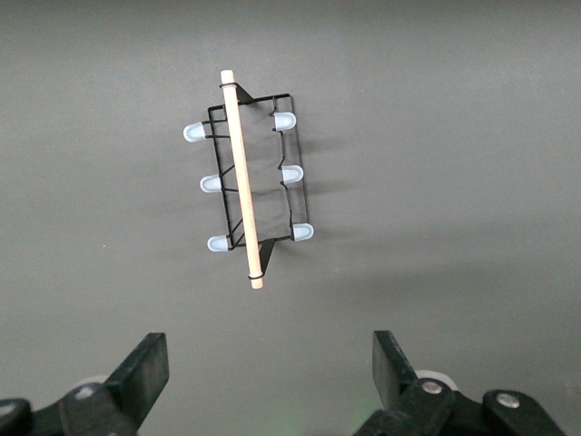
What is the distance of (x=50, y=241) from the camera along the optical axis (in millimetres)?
602

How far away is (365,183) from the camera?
574mm

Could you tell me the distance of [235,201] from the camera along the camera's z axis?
583 millimetres

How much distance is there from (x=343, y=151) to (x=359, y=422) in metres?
0.503

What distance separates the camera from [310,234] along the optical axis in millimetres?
551

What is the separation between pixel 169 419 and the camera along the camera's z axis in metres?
0.665

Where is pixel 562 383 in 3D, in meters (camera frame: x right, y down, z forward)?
(0.490, 0.295, 0.636)

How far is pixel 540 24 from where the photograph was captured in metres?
0.524

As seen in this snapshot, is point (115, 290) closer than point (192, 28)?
No

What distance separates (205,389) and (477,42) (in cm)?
74.4

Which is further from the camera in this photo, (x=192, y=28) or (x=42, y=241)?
(x=42, y=241)

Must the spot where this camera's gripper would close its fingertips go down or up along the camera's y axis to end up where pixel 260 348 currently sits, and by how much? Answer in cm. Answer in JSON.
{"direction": "down", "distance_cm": 16.6}

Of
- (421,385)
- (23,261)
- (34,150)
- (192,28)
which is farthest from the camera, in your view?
(23,261)

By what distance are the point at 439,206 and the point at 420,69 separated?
0.218 m

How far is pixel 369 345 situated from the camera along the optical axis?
62.8 cm

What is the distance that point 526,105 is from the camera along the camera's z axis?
0.546m

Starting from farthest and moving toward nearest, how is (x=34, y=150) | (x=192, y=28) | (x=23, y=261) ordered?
1. (x=23, y=261)
2. (x=34, y=150)
3. (x=192, y=28)

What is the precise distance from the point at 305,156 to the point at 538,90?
37.6cm

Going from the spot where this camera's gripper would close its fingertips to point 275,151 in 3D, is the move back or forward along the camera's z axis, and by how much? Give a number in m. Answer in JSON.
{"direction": "forward", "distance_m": 0.403}

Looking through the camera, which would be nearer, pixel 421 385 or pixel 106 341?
pixel 421 385

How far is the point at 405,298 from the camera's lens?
0.610 metres

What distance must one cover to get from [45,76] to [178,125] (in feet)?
0.722

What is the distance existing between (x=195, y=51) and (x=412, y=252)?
1.560 ft

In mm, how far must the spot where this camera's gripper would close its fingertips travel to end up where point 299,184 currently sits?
430

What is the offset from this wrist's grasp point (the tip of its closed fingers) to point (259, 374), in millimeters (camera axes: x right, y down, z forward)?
(-52, 218, 480)

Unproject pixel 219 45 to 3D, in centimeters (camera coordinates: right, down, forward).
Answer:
(-11.4, -27.1, 53.8)

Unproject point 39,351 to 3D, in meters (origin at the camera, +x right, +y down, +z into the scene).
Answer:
(-0.467, 0.238, 0.642)
